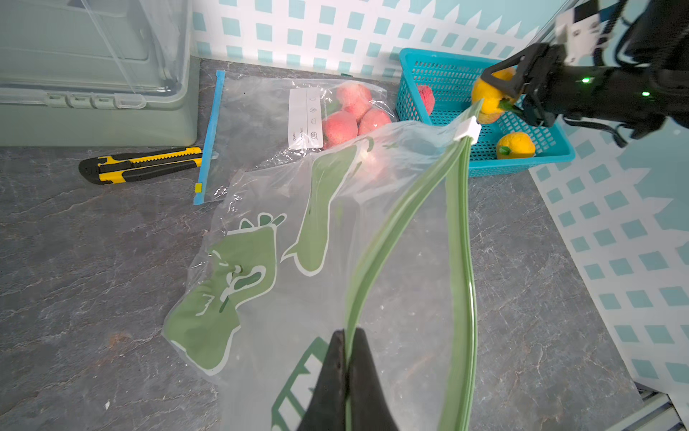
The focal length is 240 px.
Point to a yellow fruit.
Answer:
(485, 103)

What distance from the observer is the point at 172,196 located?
1.141 feet

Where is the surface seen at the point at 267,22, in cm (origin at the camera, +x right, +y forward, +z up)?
(-15.4, 46.6, 33.8)

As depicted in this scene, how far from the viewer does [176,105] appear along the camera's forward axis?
0.967 ft

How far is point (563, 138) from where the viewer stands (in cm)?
52.3

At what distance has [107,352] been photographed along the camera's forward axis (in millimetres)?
267

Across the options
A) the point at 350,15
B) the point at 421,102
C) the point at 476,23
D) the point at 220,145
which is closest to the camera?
the point at 220,145

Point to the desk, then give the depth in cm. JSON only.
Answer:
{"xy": [74, 260], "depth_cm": 29.0}

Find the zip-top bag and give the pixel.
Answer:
[299, 232]

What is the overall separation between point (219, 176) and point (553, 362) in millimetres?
635

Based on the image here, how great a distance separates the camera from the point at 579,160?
0.57 metres

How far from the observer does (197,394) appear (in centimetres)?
27.4

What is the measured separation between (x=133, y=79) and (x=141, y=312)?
0.25 meters

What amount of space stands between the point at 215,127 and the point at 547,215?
725 millimetres

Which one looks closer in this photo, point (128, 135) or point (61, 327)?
point (61, 327)

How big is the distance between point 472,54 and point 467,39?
0.05 m

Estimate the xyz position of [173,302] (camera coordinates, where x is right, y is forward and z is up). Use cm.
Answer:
(-21.8, 30.1, -11.0)

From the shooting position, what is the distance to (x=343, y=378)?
0.07 m

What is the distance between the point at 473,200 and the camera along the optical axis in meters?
0.52

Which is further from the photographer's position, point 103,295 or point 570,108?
point 570,108
